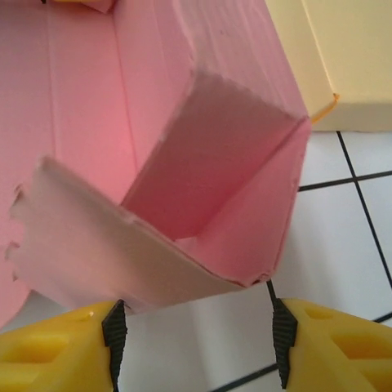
How much farther forward along the approach axis is the yellow box at 356,66 than the fingertips? Roughly is fine. Tell me briefly. About 166 mm along the axis.
What's the horizontal offset of the yellow box at 356,66 from the tool tip in this view? Roughly is fine. Tell me briefly. Best guess: 108 mm right.
wrist cam: the yellow box at 356,66 above or below the jaws' center line, how far
Roughly is fine. Answer in a sentence. You need 56 mm up.
